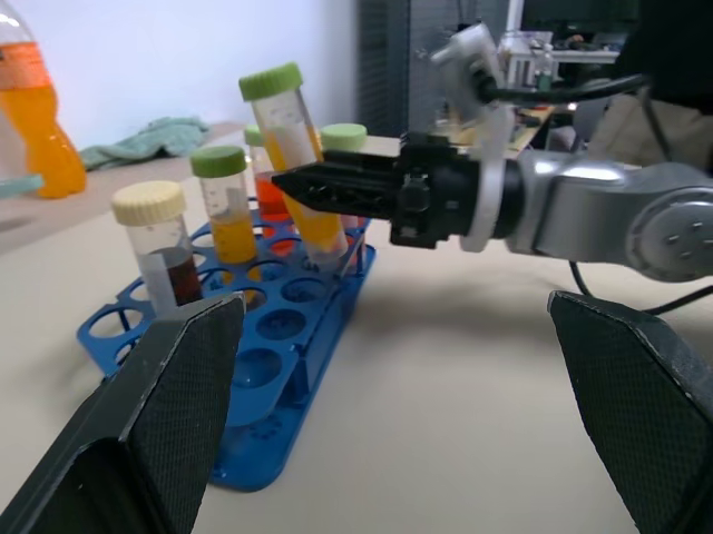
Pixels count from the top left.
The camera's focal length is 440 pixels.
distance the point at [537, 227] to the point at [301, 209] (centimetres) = 14.0
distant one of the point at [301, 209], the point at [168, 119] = point at [168, 119]
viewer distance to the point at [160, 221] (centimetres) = 21.5
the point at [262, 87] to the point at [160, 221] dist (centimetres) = 10.3
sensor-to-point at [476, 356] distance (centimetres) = 27.1
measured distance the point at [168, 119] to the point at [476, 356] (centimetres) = 71.6
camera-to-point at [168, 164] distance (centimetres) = 68.4
